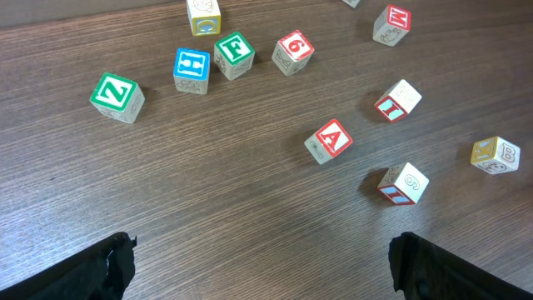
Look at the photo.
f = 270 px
> What would it take, sideways and vertically, for the arm to point at the yellow-faced cube near <204, 24>?
A) right 6 centimeters / down 7 centimeters
B) left 6 centimeters / up 7 centimeters
C) left 6 centimeters / down 7 centimeters
D) right 6 centimeters / up 7 centimeters
B
> Forward distance along the tool axis, fingertips to the red-faced cube near <293, 50>?
A) 33 centimeters
B) 15 centimeters
C) 22 centimeters
D) 10 centimeters
C
> Lining up with the red-faced cube near <293, 50> — what's the left/right and up/down move for the gripper?
A) right 3 centimeters / up 4 centimeters
B) left 3 centimeters / down 4 centimeters
C) right 3 centimeters / down 4 centimeters
D) left 3 centimeters / up 4 centimeters
A
